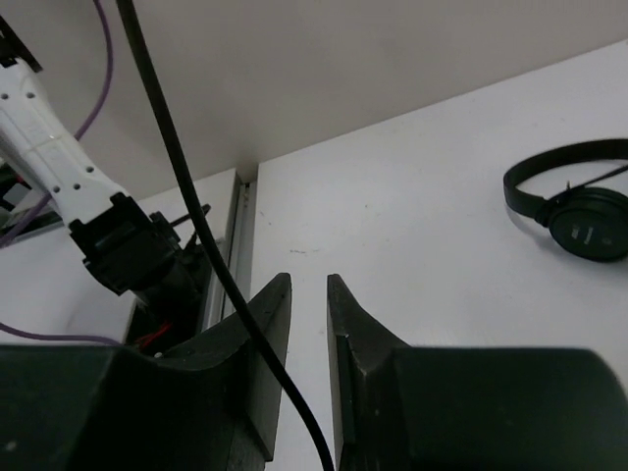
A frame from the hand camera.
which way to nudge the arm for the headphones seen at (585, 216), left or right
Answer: right
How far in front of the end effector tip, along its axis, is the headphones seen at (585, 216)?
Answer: about 13.7 cm
